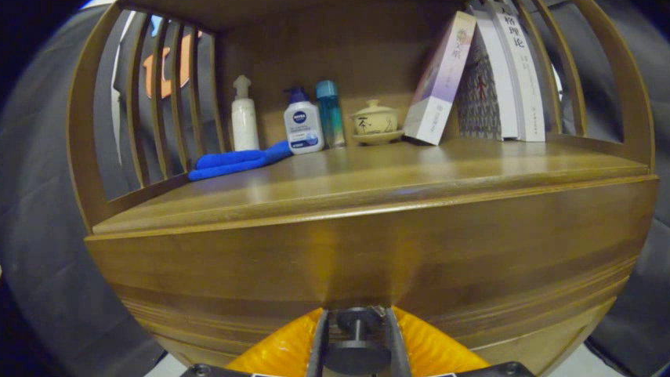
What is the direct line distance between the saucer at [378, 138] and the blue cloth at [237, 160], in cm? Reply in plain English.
As the crow flies, the saucer at [378, 138] to the blue cloth at [237, 160] is 21.6 centimeters.
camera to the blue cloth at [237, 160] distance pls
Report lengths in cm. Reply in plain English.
The distance between the lens and the blue cloth at [237, 160] is 35.0 centimeters.
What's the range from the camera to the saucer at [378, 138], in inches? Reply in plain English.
The range from the camera to the saucer at [378, 138] is 15.0 inches.
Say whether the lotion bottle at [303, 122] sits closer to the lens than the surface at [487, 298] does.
No
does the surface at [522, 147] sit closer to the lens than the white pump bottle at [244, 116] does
Yes
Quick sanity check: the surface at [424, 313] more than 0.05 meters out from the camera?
Yes
